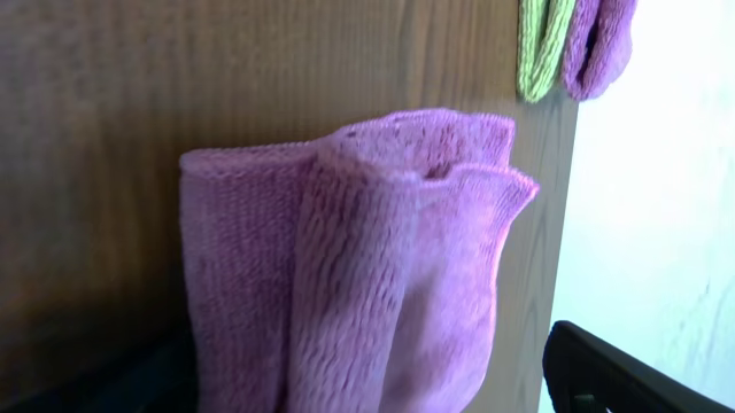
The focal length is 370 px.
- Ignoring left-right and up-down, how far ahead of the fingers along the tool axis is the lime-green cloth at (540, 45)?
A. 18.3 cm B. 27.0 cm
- A.
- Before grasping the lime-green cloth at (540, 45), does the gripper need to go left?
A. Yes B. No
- B.
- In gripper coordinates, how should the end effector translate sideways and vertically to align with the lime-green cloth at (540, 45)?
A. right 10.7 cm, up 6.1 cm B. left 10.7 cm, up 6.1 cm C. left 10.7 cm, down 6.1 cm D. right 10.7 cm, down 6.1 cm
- A.
